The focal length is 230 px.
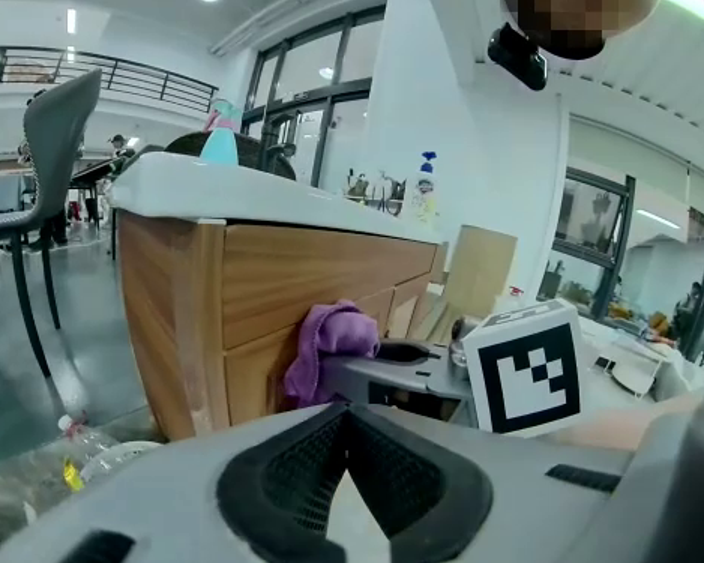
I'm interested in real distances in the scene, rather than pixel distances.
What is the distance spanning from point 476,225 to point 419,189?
84.49 inches

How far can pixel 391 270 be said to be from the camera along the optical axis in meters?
0.32

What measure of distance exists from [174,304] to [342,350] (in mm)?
128

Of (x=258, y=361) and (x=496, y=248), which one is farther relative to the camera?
(x=496, y=248)

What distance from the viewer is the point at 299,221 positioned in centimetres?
13.9

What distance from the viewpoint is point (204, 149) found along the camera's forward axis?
32.6cm

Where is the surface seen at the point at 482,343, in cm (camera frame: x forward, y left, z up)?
(10.8, -6.9, -3.2)

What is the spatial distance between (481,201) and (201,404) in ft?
8.98

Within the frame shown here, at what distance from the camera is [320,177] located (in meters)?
3.58

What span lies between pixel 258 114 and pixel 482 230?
4846 mm

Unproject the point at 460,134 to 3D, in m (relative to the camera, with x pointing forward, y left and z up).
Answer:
(2.180, -1.224, 1.659)

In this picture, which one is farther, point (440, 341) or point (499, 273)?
point (499, 273)

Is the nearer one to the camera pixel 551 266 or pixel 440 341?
pixel 440 341

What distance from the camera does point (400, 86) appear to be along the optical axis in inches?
93.44

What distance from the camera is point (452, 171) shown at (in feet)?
7.55

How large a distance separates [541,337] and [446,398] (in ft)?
0.22

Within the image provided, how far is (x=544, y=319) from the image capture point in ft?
0.32

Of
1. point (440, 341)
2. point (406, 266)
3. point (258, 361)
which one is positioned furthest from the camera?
point (440, 341)

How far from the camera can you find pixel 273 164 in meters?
0.44

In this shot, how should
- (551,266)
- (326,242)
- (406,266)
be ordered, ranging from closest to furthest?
1. (326,242)
2. (406,266)
3. (551,266)

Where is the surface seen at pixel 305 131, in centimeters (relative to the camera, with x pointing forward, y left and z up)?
(358.6, 80.5, 269.4)

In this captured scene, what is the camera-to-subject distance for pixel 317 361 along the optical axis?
16.9cm

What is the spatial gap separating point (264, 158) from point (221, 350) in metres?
0.45
